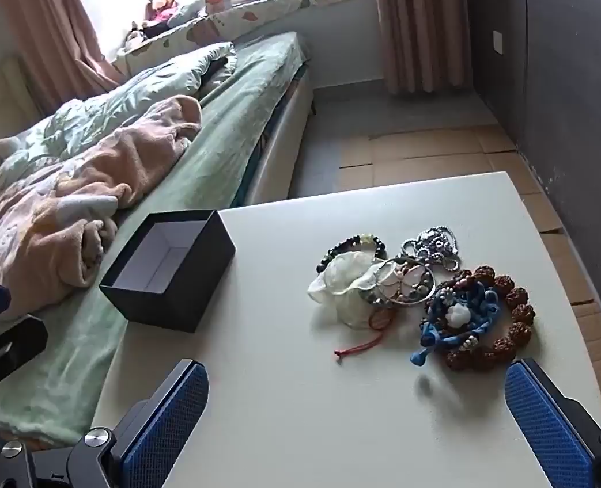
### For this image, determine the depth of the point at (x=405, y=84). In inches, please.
60.0 in

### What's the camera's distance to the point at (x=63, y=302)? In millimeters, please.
433 mm

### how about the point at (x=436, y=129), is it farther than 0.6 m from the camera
yep

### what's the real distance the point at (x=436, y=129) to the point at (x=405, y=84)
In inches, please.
14.0 in

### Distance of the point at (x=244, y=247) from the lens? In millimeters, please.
400 mm

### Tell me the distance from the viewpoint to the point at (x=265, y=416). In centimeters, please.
24.7 cm

